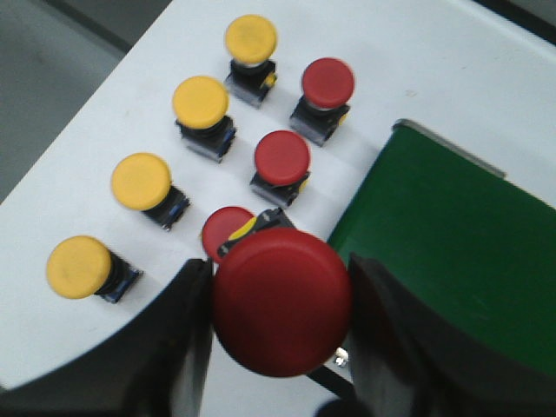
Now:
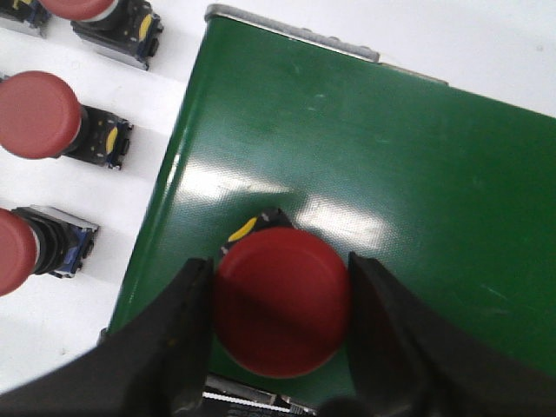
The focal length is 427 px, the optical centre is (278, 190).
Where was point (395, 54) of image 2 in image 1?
hidden
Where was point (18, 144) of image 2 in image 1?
[268, 173]
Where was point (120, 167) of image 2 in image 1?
[288, 206]
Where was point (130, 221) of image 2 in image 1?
hidden
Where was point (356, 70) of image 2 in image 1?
[489, 181]
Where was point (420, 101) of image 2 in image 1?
[527, 210]
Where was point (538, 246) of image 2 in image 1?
out of view
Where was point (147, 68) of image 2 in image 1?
[322, 145]
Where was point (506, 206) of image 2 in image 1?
out of view
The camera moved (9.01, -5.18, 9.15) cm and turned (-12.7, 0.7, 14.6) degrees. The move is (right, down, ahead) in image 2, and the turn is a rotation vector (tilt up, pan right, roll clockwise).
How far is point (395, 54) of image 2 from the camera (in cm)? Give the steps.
Match in image 1: hidden, so can't triangulate
Depth by eye ≈ 26.4 cm
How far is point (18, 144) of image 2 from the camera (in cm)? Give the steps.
Match in image 1: (268, 173)
Lens distortion: small
Without the rotation = (268, 173) rotated by (12.7, -0.7, -14.6) degrees = (246, 81)
Disparity in x = 246 − 18 = 228 px
Pixels from centre = 246 − 278 = -32 px
Depth = (focal length × move right − pixels from centre × move ahead) / disparity = (427 × 9.01 − (-32) × 9.15) / 228 = (3847.27 − (-292.8)) / 228 = 4140.07 / 228 = 18.2 cm
